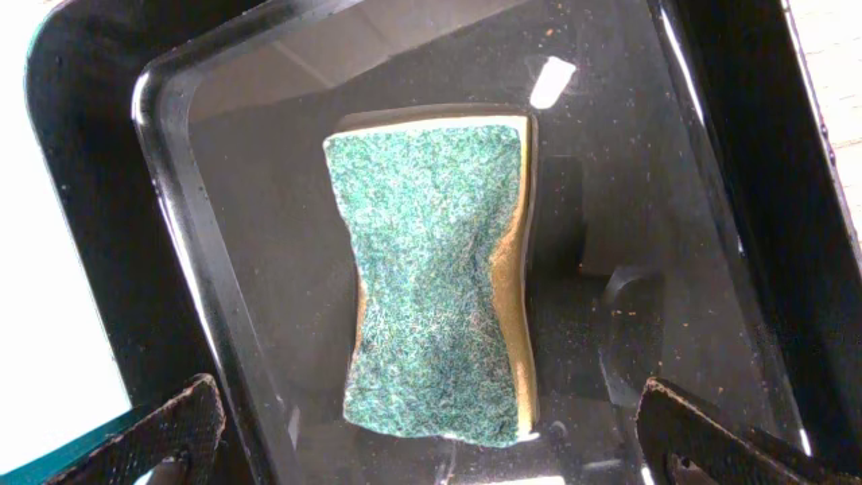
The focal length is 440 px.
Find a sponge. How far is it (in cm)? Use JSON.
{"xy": [431, 270], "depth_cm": 12.0}
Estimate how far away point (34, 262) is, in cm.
18.5
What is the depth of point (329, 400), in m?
0.158
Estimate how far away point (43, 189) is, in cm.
18.0
